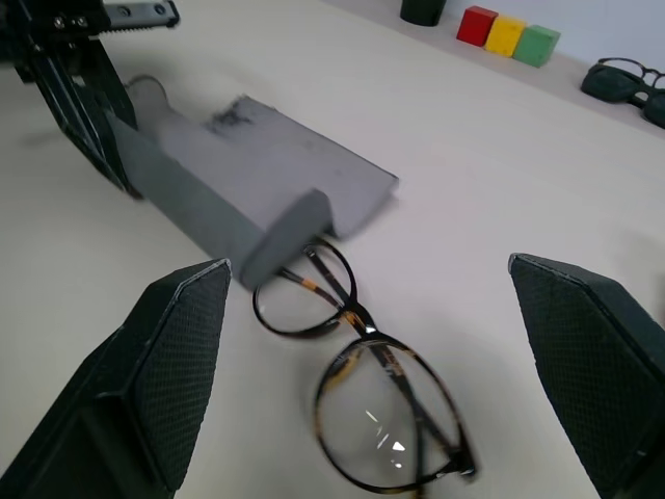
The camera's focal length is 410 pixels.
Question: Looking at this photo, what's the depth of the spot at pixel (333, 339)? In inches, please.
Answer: Depth: 6.9 in.

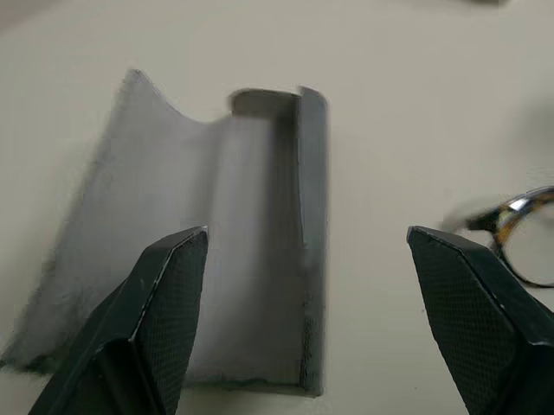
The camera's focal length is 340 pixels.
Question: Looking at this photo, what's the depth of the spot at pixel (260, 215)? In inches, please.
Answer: Depth: 7.0 in.

